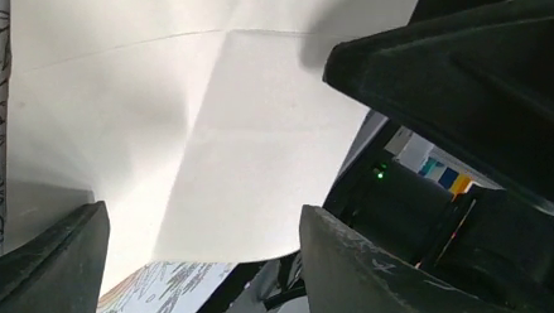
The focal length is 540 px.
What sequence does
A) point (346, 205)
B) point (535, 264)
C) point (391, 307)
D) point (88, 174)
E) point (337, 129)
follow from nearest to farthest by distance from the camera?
point (391, 307), point (88, 174), point (337, 129), point (535, 264), point (346, 205)

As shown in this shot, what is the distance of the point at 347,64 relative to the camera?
0.523 feet

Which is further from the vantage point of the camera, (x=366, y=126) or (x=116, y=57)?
(x=366, y=126)

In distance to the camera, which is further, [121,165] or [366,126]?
[366,126]

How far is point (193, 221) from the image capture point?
0.195 metres

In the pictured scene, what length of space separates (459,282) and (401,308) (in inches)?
12.13

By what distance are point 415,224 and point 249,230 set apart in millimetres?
207

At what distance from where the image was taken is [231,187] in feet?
0.645

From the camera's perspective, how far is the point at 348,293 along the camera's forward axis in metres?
0.100

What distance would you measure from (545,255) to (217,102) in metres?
0.278

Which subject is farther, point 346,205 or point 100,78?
point 346,205

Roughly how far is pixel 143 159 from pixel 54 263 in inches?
2.35

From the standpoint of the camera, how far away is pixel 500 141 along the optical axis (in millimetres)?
168

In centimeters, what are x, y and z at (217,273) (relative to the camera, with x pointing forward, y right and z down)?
(27.3, -3.1, 5.9)

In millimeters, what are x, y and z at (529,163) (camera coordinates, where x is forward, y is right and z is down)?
(168, 73, 2)

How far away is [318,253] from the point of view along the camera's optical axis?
0.125 m

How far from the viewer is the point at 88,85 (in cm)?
11.7

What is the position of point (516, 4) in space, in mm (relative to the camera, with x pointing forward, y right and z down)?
(151, 63, -40)

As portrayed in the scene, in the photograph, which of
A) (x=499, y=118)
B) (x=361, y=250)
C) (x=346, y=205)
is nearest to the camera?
(x=361, y=250)

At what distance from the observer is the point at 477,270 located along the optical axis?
1.163ft

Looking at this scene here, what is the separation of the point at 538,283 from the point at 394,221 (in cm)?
9.3

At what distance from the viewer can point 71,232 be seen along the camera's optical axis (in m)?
0.112

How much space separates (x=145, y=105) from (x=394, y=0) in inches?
3.32
